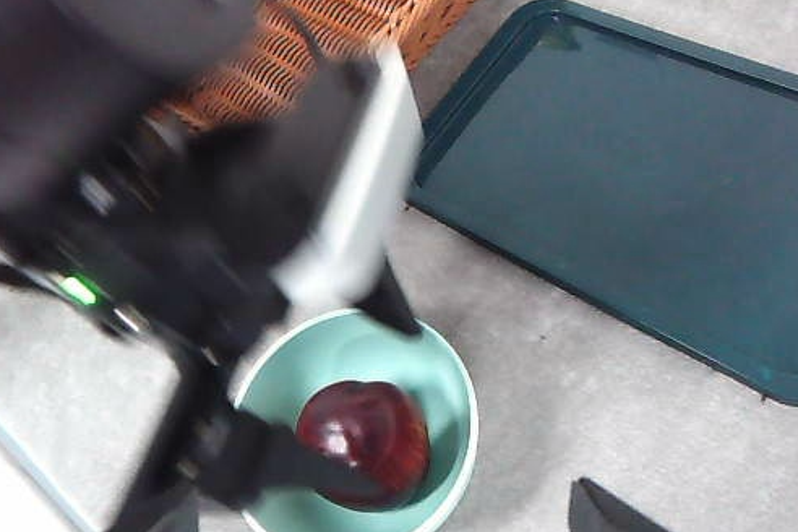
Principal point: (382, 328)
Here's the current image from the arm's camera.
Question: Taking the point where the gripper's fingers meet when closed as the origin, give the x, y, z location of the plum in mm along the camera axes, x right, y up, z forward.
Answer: (-8, -20, 194)

